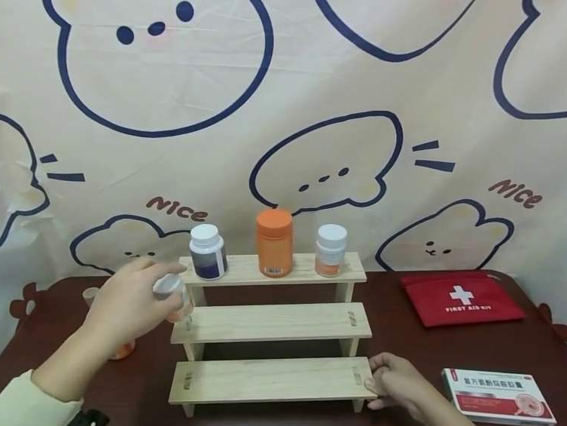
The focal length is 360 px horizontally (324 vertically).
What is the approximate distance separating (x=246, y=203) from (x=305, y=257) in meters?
0.147

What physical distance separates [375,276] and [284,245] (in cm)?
39.1

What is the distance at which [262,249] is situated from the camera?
521 mm

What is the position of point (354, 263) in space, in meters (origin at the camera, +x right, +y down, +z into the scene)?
(0.112, 0.090, 0.575)

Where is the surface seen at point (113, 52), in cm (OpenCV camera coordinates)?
(-21.8, -22.8, 46.1)

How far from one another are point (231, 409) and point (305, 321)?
182 mm

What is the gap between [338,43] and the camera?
471 mm

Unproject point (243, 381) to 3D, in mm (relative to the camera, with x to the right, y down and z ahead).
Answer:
(-57, 272, 510)

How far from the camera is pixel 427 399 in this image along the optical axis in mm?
436

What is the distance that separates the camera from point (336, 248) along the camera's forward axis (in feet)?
1.695

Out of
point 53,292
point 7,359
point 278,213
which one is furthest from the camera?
point 53,292

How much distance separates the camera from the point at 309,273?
0.553 m

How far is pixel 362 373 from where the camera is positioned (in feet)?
1.731

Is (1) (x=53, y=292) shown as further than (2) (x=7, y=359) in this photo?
Yes

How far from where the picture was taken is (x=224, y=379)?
510mm

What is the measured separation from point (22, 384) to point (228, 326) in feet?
0.861

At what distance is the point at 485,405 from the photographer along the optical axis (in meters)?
0.518

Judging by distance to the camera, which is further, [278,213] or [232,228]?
[232,228]

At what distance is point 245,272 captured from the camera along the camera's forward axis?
1.835 feet

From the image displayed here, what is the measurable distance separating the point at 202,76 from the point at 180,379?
0.478 metres

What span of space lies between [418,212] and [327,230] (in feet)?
0.842

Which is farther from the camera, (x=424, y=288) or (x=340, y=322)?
(x=424, y=288)

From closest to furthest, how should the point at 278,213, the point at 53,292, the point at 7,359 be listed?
the point at 278,213 < the point at 7,359 < the point at 53,292
